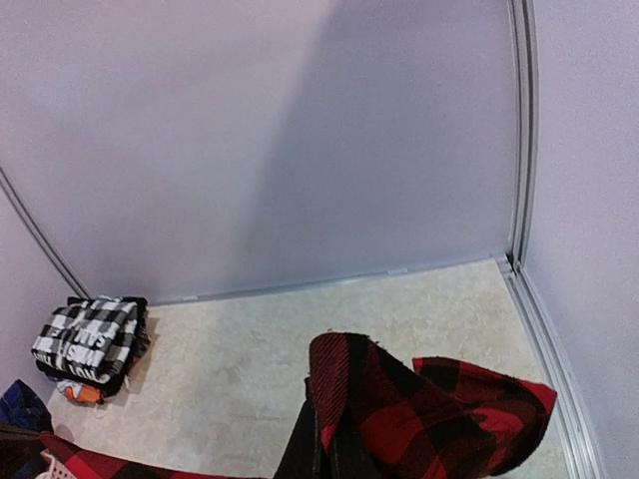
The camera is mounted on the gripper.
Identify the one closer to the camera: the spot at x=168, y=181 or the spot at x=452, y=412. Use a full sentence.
For the spot at x=168, y=181 versus the spot at x=452, y=412, closer to the camera is the spot at x=452, y=412.
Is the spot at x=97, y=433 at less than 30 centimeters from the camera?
no
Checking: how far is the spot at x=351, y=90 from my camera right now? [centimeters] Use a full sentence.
In this image, the depth of the spot at x=351, y=90 is roughly 50.9 centimeters.
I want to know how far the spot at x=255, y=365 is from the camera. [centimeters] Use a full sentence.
The range from the camera to the spot at x=255, y=365 is 61.3 centimeters.
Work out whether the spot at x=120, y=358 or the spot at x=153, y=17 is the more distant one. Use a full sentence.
Ranking the spot at x=120, y=358 and the spot at x=153, y=17 by depth, the farther comes out as the spot at x=120, y=358.
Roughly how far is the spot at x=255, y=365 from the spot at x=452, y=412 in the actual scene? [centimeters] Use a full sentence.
The actual distance between the spot at x=255, y=365 and the spot at x=452, y=412 is close to 57.6 centimeters.
